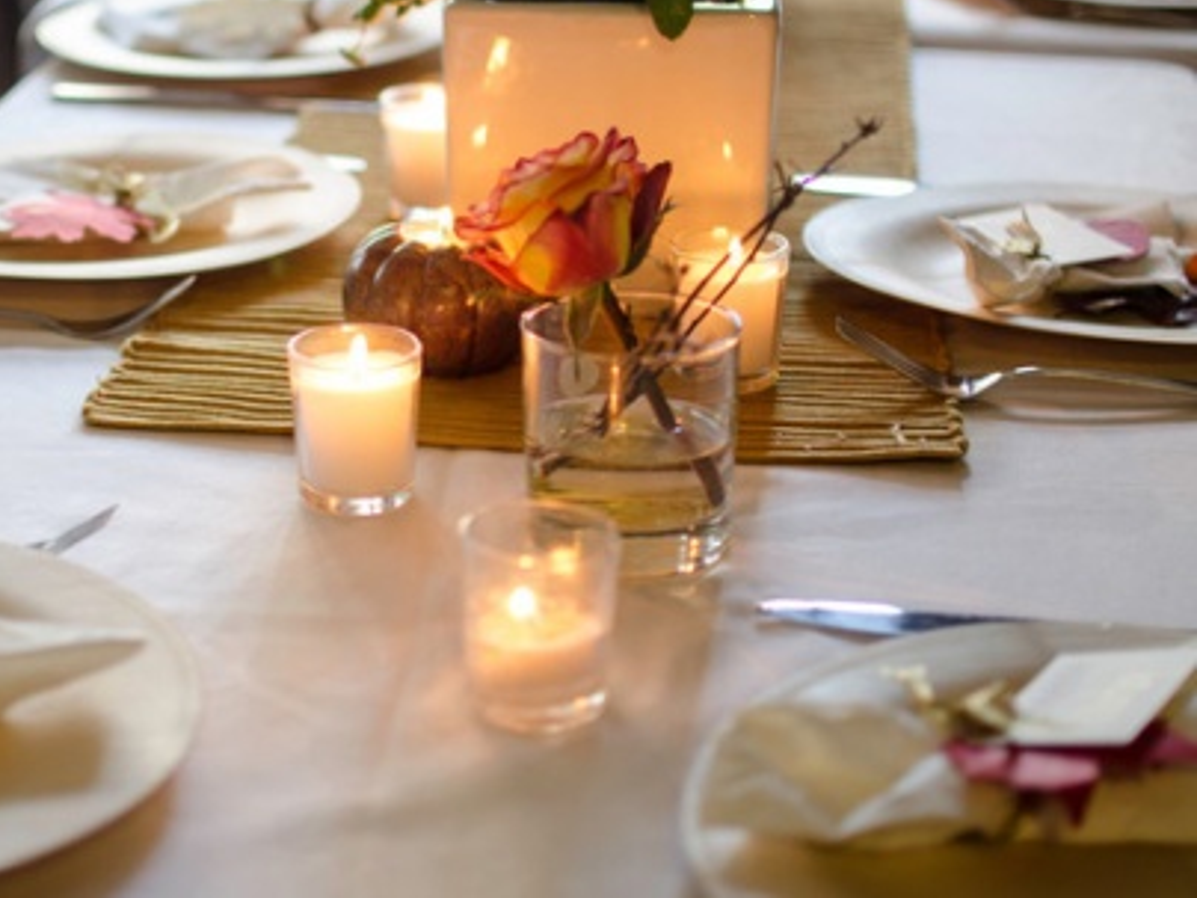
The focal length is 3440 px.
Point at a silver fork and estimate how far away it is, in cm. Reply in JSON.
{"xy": [10, 312], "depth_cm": 165.5}
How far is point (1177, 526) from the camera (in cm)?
143.8
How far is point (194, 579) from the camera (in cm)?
140.6
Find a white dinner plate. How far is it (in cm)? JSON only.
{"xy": [117, 262], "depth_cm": 169.6}
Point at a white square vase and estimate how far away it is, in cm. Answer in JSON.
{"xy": [623, 90], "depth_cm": 159.9}
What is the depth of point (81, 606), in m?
1.333
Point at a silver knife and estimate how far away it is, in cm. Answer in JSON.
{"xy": [197, 99], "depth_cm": 204.0}
